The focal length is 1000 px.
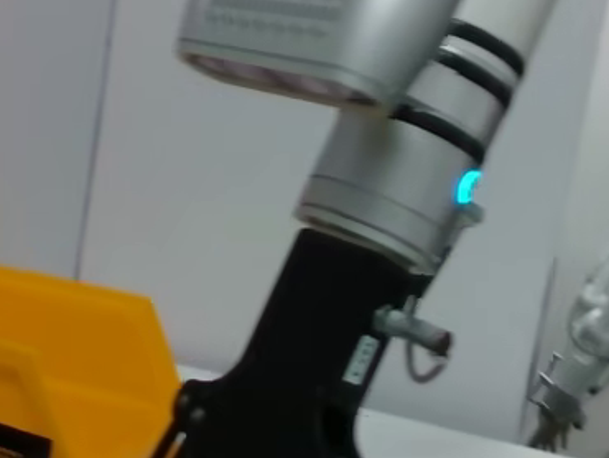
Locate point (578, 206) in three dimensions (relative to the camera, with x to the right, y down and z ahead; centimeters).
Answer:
(67.1, -5.5, 254.3)

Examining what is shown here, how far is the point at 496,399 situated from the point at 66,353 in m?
0.412

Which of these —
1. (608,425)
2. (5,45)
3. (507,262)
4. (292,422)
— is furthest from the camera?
(608,425)

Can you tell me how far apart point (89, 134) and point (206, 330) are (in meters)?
0.201

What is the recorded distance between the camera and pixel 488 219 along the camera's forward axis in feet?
2.739

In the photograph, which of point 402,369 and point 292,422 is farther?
point 402,369

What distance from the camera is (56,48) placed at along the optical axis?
0.778 metres

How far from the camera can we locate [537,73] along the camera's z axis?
81.7 cm

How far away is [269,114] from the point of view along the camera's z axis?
84.9 cm

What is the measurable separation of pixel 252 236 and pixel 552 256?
0.246 metres

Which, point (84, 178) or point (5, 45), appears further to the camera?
point (84, 178)

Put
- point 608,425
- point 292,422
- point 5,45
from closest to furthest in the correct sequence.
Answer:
point 292,422, point 5,45, point 608,425

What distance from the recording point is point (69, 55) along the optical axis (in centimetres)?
80.2

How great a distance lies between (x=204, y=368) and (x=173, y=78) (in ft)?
0.839

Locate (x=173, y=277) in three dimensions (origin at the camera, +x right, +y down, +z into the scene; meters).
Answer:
(-0.115, 0.043, 0.879)

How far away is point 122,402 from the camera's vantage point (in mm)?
564

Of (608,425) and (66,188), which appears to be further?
(608,425)

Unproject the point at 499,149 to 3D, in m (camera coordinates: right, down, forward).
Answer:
(0.157, -0.064, 0.827)

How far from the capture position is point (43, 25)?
0.751m

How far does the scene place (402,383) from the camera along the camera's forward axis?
0.859 metres

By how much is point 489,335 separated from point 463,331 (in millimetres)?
21

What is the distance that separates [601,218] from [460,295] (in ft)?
5.906

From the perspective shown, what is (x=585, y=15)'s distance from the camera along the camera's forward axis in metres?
0.808
